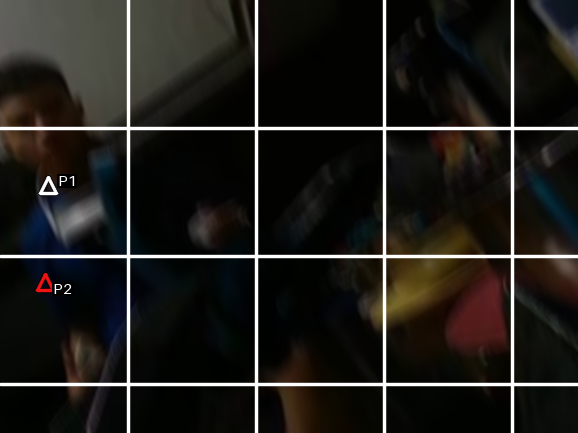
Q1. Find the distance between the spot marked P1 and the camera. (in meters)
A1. 1.48 meters

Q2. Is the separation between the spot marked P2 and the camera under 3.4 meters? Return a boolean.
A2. true

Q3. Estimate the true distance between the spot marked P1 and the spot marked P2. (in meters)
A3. 0.21 meters

